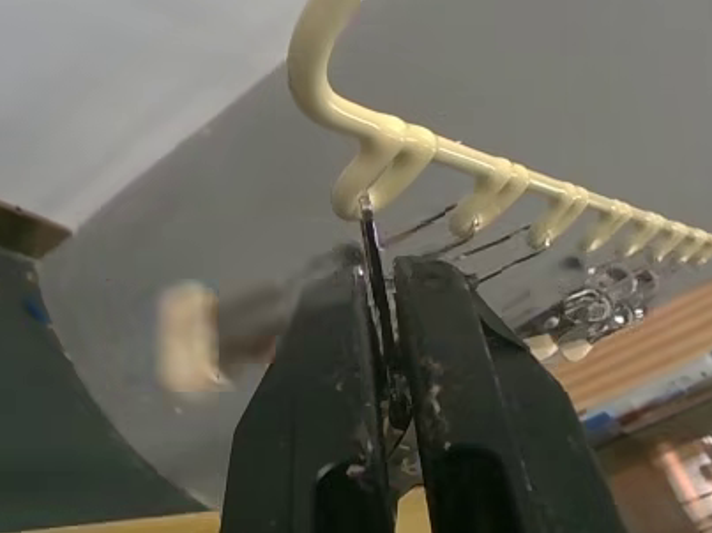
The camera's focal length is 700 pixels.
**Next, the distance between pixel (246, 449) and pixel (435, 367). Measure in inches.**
Around 0.8 inches.

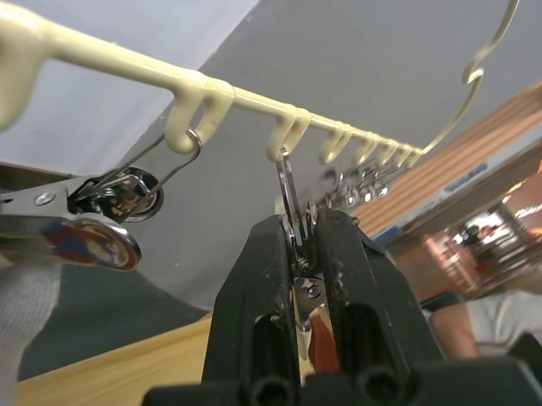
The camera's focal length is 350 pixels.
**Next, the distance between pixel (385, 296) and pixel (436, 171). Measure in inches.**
Around 17.4 inches.

